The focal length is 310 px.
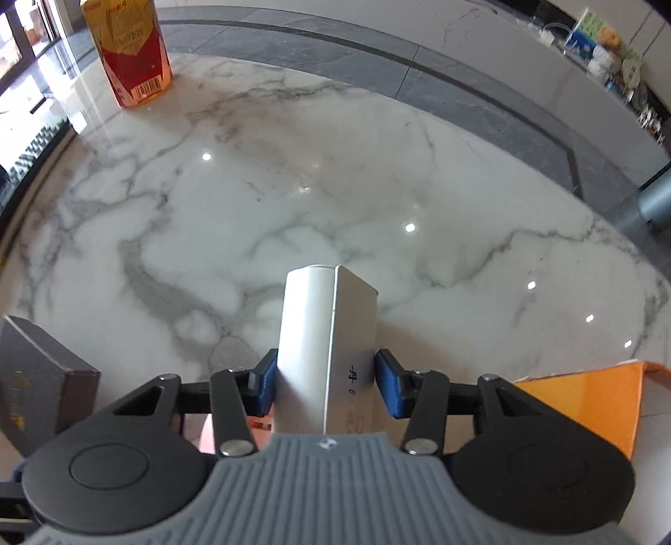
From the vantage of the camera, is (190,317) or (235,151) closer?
(190,317)

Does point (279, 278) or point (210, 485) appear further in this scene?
point (279, 278)

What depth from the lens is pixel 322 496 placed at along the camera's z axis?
0.04 m

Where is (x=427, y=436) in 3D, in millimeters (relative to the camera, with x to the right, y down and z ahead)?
(21, 34, 61)

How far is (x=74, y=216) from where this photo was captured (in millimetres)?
191

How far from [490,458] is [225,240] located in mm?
192

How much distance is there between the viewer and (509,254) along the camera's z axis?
22.5 centimetres

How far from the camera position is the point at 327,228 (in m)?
0.21

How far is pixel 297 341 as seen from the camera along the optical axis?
11.4 cm

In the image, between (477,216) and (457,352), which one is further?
(477,216)

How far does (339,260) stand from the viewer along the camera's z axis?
20.5 centimetres

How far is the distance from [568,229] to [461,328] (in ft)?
0.60

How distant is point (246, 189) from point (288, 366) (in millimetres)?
150

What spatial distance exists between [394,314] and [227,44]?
1270mm

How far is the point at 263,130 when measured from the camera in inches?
9.33

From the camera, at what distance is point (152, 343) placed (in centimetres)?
17.1

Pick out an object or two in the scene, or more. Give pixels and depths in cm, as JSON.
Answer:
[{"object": "orange box", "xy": [587, 398], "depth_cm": 10.3}, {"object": "long white box", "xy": [327, 335], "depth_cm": 11.1}]

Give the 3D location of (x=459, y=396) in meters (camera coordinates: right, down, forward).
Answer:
(0.038, 0.034, 0.083)
